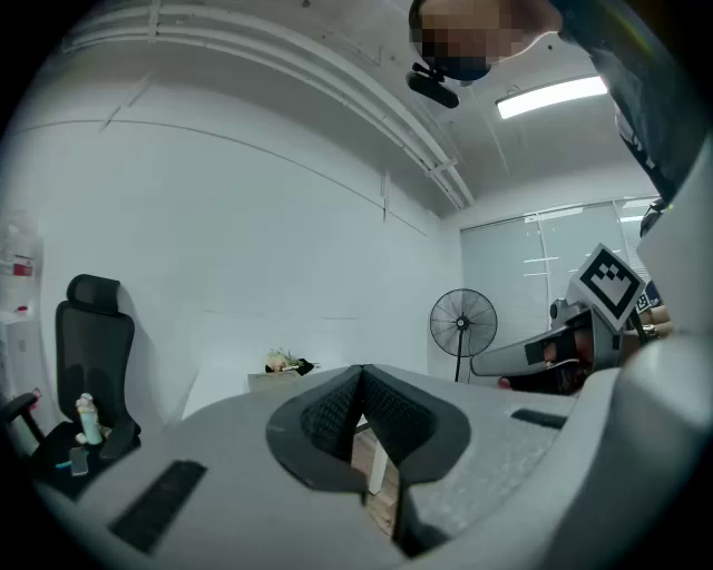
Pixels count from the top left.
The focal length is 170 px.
Question: How far away from the viewer does the spot at pixel (507, 323) sit?
A: 2.4 m B: 1.6 m
Answer: B

Question: how far away is the spot at pixel (345, 272) from the spot at pixel (397, 165)
A: 0.3 m B: 0.9 m C: 0.5 m D: 1.7 m
Answer: D

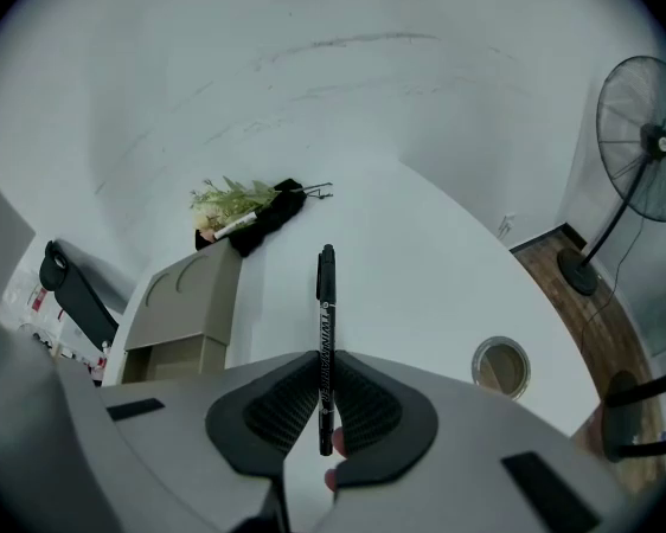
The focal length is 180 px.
Question: How far away from the viewer does the open cardboard box seen at (178, 304) sit? Roughly is fine.
Answer: 0.2 m

Question: how far away is the open cardboard box seen at (178, 304) from the white table seen at (421, 283)
A: 0.4 m B: 0.2 m
Answer: A

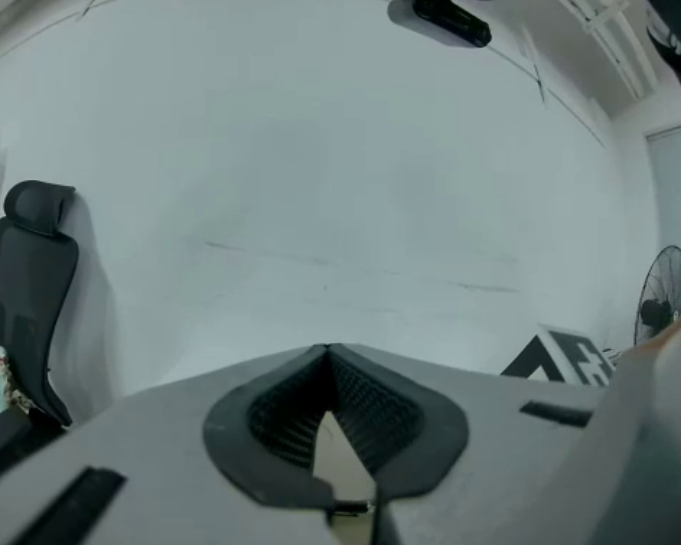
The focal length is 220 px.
Question: How far away from the viewer does the spot at pixel (355, 361) sit?
A: 0.2 m B: 0.1 m
Answer: B

Question: how far away is the spot at pixel (365, 160) from the spot at pixel (341, 134)
Roughly is fine.
Answer: 0.1 m

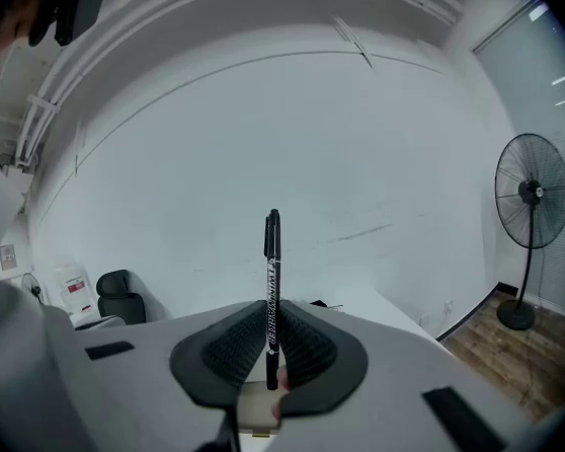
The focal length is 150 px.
Question: How far away from the viewer does the pen seen at (272, 271) sit?
A: 0.2 m B: 0.1 m
Answer: B

Question: how far away is the spot at pixel (239, 268) from the pen seen at (272, 271)
A: 1.4 m B: 0.6 m
Answer: B

